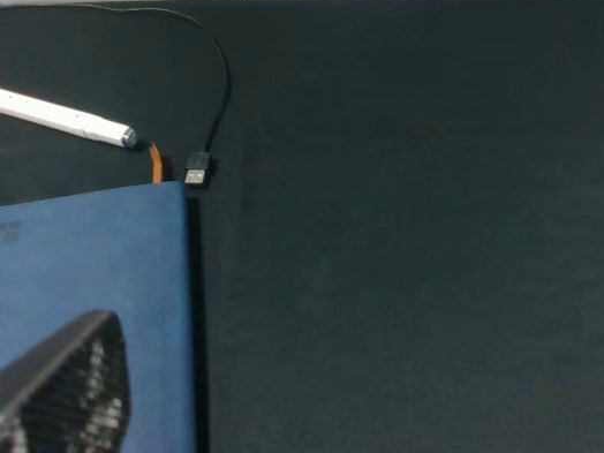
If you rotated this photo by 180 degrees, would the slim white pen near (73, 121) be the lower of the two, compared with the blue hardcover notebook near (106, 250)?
Yes.
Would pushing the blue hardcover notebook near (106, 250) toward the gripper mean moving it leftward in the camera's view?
No.
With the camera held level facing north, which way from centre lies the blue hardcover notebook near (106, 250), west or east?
West.
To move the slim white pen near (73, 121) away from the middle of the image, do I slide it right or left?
Left.
